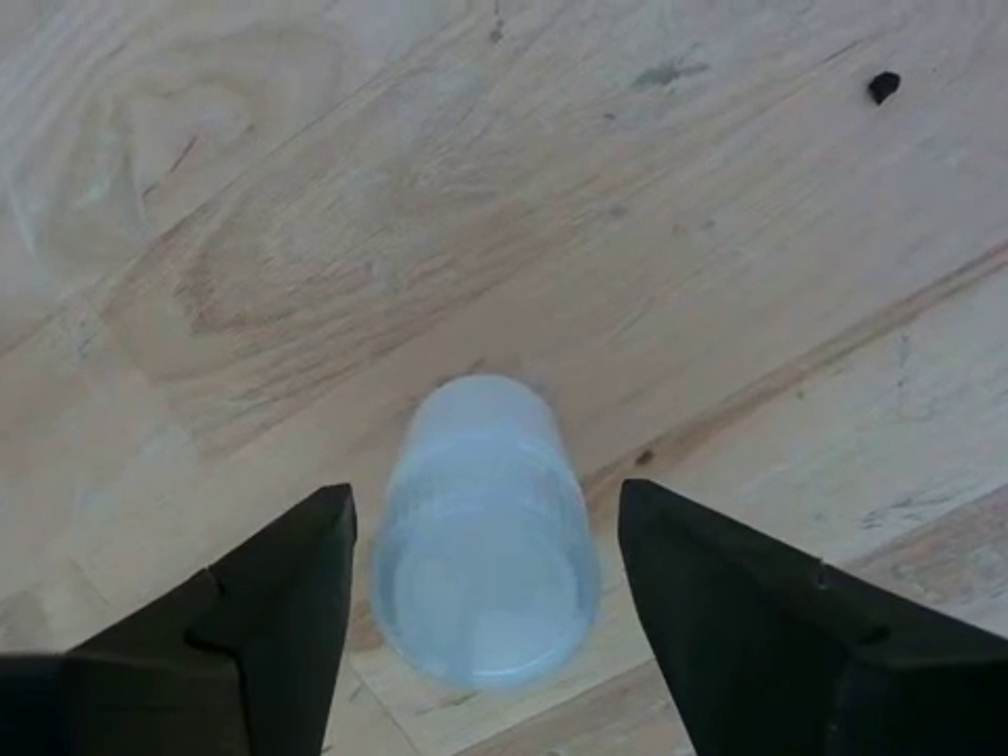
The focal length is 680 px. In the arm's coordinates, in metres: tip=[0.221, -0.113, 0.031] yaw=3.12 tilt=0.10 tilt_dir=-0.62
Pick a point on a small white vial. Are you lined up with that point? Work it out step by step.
Small white vial: at (481, 534)
Going straight down, the gripper lands at: (488, 503)
Offset right in the image ≈ -0.001 m
Offset up in the image ≈ 0.001 m
Image right, in the arm's axes = (cos(yaw), sin(yaw)) = (cos(3.12), sin(3.12)) = (-1.000, 0.022)
Image up, in the arm's axes = (-sin(yaw), cos(yaw)) = (-0.022, -1.000)
Move = offset right × image right + offset up × image up = -0.001 × (-1.000, 0.022) + 0.001 × (-0.022, -1.000) = (0.001, -0.001) m
Target = tip + move = (0.221, -0.113) + (0.001, -0.001) = (0.222, -0.114) m
Length of the move = √(0.001² + (-0.001)²) = 0.001 m
Lined up (within 0.02 m)? 0.001 < 0.02, so yes
